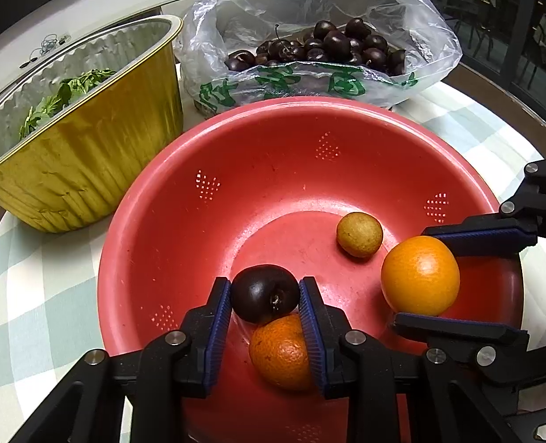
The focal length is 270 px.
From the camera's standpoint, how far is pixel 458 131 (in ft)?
0.76

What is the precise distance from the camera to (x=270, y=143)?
0.16 meters

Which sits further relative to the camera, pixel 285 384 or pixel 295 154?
pixel 295 154

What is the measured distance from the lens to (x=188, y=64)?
0.18 metres

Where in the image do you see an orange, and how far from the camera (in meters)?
(279,354), 0.099 meters

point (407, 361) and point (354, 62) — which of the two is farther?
point (354, 62)

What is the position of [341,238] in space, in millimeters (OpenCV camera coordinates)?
(39, 9, 150)

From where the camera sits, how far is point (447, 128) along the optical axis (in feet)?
0.77

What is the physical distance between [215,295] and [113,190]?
12.4 cm

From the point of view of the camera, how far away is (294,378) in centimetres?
9.6

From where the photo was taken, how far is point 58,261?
16.6cm

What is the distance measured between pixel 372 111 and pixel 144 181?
5.39 inches

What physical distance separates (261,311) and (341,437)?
0.07 m

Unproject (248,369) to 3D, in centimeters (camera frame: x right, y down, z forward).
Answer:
(-1.2, 7.5, 12.3)

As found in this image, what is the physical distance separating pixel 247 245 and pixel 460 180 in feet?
0.43

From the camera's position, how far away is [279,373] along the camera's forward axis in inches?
3.84

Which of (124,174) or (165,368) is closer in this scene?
(165,368)

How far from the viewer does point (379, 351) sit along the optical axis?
72mm
